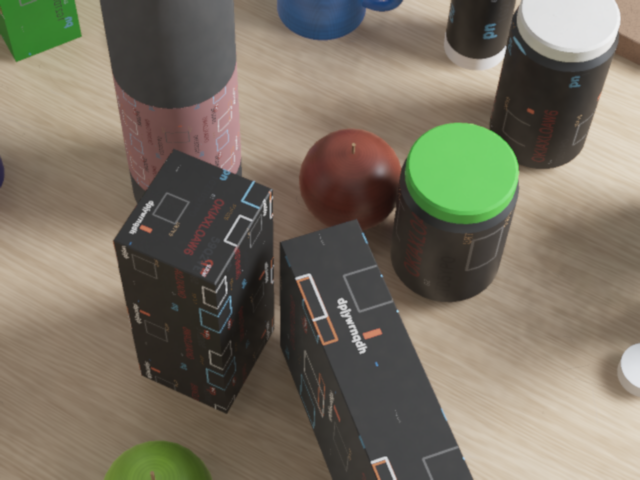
- Can you measure the box seen at 199,278 to the jar seen at 553,78? A rough figure will do.
- 331 mm.
- Is the box seen at 199,278 less than 500 mm from the camera? True or false?
- False.
- Say the depth of the spot at pixel 451,224. A rough figure will do.
- 912 mm.
- What's the camera's distance to the jar seen at 553,78? A rough figure will do.
- 967 mm.
- Out of the spot at pixel 449,81 and the spot at pixel 29,368, which one is the farther away?
- The spot at pixel 449,81.
- How far away from the viewer does the spot at pixel 146,309 sit? A rough figure will do.
- 865 mm.
- How far do you reckon the spot at pixel 146,309 is from the spot at pixel 451,224? A rough figure will do.
- 218 mm.
- What's the camera's distance to the spot at pixel 550,221? A rough figure will do.
- 1044 mm.
